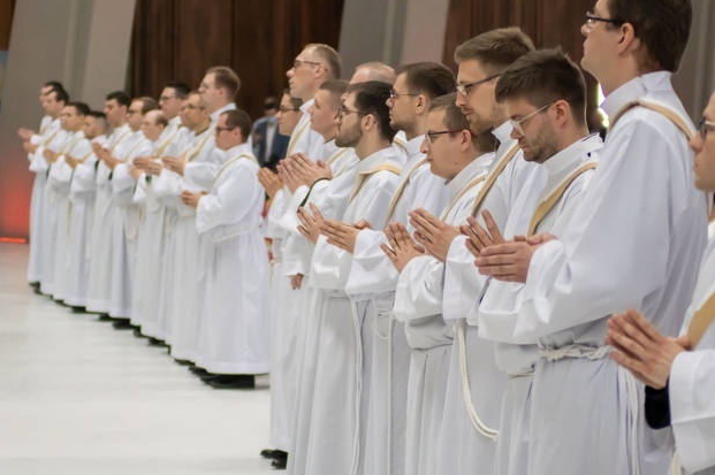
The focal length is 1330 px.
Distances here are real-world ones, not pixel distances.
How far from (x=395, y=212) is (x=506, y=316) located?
1.82 m

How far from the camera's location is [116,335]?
12162 millimetres

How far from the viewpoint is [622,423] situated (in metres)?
3.48

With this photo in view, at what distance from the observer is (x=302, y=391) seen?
6.11 meters

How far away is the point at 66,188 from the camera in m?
14.6

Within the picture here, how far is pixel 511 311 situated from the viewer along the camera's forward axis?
143 inches

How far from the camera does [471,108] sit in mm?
4398

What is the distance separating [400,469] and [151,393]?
468 cm

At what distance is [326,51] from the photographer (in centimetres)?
784

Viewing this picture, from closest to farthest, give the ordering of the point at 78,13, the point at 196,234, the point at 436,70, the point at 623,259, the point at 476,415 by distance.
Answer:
1. the point at 623,259
2. the point at 476,415
3. the point at 436,70
4. the point at 196,234
5. the point at 78,13

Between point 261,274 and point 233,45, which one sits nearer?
point 261,274

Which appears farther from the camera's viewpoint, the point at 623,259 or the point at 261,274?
the point at 261,274

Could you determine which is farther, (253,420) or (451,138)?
(253,420)

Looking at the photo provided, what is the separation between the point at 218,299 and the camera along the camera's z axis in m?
10.1

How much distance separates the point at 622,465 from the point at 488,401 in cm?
69

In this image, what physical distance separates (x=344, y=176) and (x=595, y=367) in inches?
114

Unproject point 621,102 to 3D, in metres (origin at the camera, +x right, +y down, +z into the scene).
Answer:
(0.71, -0.36, 3.60)

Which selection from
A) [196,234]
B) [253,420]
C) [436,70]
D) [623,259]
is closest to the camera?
[623,259]

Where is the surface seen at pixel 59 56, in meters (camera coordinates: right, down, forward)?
(-4.26, -2.58, 19.04)

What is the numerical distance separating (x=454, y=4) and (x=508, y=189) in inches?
662

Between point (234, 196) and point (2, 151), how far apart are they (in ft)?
36.0

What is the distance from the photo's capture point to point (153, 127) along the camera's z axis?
41.1ft

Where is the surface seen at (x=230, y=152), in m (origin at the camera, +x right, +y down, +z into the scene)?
(-0.95, -0.64, 9.97)
